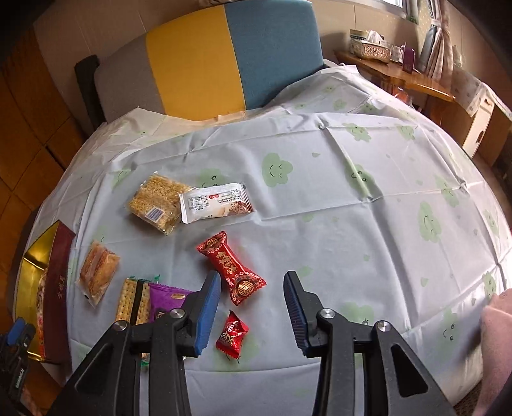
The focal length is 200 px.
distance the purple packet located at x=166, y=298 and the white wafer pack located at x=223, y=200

Approximately 13.5 centimeters.

